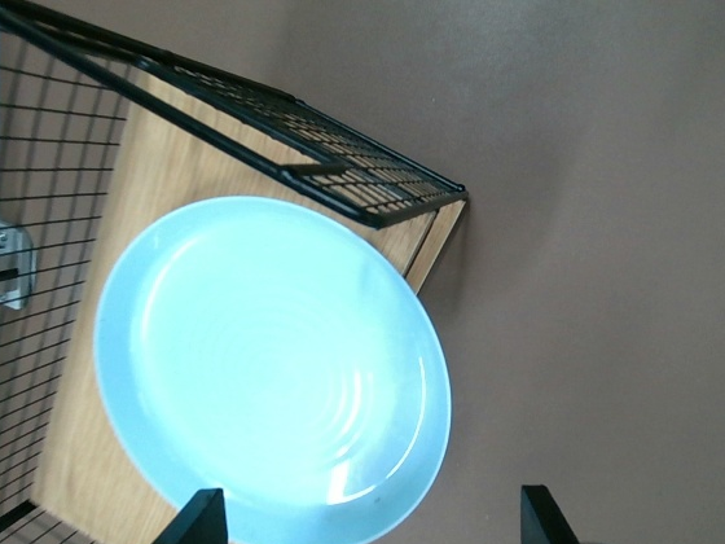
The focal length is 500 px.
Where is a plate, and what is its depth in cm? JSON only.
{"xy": [272, 369], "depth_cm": 25.3}
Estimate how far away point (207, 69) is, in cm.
27.2
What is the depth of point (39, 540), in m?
0.573
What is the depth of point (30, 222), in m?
0.462
